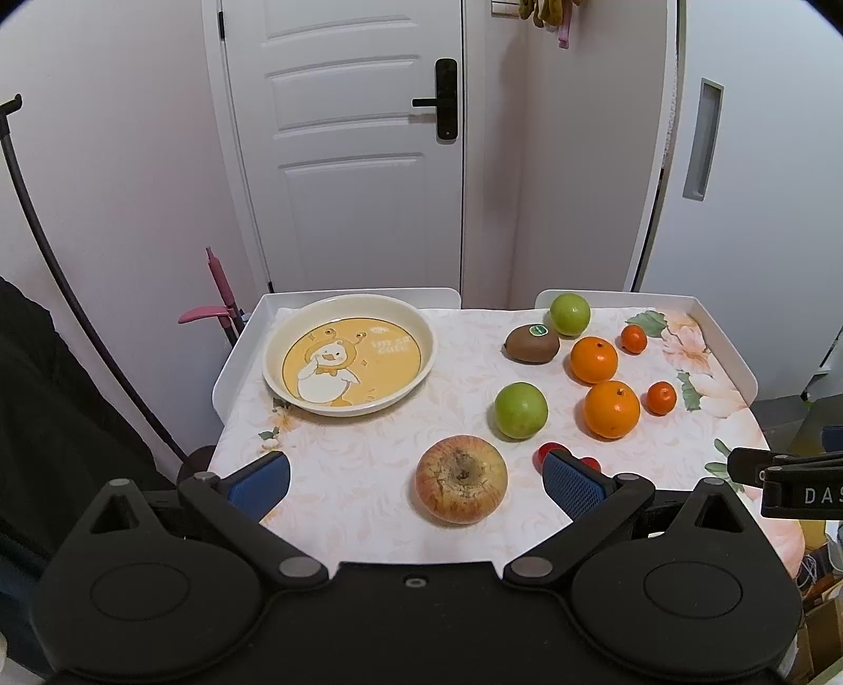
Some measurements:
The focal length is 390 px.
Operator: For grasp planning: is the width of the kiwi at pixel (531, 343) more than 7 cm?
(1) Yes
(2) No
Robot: (2)
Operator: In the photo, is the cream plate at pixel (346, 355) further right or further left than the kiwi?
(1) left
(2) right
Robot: (1)
